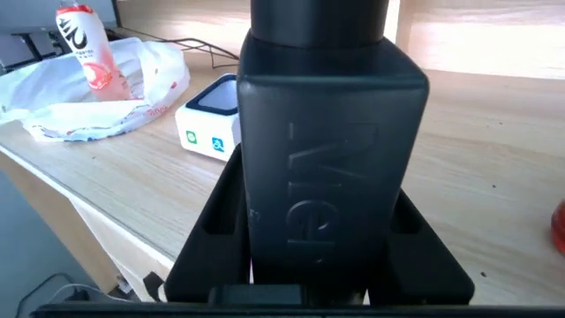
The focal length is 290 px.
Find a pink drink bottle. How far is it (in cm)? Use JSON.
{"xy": [79, 23], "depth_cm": 48.3}
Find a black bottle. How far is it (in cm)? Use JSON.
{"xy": [332, 87], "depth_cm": 5.3}
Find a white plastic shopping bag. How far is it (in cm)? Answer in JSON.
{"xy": [46, 95], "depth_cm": 55.2}
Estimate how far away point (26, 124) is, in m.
0.447
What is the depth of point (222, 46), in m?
0.770
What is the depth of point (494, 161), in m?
0.297
